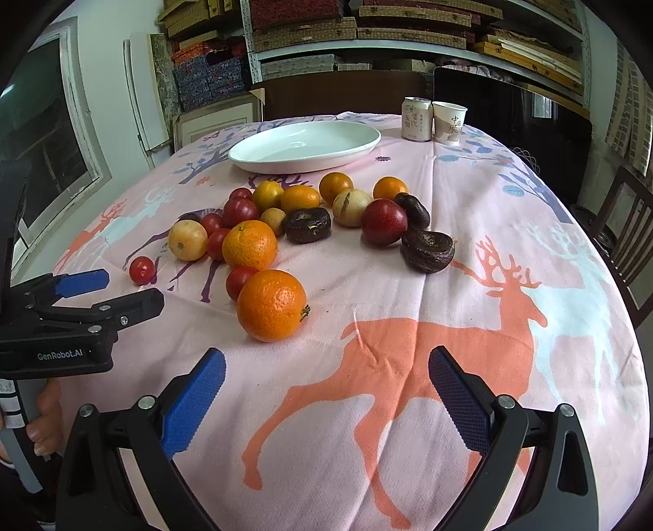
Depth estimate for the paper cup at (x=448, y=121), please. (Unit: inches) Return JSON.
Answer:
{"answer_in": 14.7}
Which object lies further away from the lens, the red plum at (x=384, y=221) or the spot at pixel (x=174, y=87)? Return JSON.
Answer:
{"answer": "spot at pixel (x=174, y=87)"}
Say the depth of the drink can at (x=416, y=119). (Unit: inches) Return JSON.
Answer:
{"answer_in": 15.5}
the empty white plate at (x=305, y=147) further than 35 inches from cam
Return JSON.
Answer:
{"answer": false}
